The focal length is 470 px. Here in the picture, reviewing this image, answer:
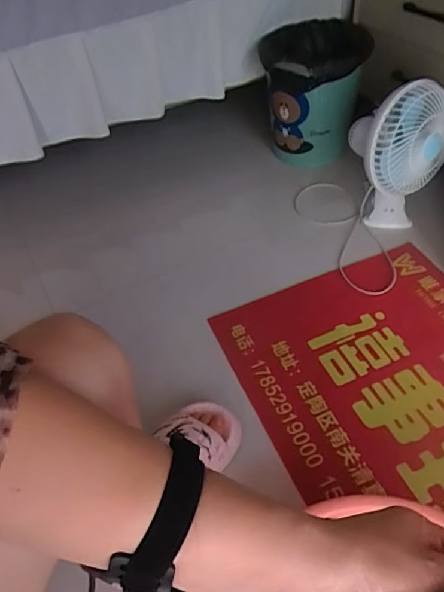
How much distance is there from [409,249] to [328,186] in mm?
299

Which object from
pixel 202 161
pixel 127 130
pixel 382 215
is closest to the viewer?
pixel 382 215

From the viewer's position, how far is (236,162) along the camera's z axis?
1.377 metres

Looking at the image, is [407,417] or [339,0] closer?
[407,417]

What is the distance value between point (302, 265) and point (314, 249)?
2.34 inches

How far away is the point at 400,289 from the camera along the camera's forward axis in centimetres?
96.8

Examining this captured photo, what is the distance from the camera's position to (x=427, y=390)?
82.2 cm

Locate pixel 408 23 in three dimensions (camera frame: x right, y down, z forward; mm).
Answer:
(396, -580, 1005)

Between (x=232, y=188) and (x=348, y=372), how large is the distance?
0.761 meters

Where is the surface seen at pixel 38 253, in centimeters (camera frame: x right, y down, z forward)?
(-49.5, -11.6, 127.8)

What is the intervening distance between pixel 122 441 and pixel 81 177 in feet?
3.460

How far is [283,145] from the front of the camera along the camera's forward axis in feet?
4.147

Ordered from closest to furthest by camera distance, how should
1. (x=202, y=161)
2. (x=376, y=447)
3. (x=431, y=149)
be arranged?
(x=376, y=447), (x=431, y=149), (x=202, y=161)

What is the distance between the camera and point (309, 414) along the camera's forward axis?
80.5 cm

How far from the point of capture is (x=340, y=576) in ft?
0.823

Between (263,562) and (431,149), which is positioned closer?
(263,562)

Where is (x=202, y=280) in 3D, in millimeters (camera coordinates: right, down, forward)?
(-52, -43, 1276)

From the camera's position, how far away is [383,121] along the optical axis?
0.827 meters

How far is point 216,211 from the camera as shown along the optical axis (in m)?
1.458

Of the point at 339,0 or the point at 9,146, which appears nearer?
the point at 339,0

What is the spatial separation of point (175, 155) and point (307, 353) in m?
0.719

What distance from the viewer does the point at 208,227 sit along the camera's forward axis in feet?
4.803

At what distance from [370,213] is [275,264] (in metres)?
0.266
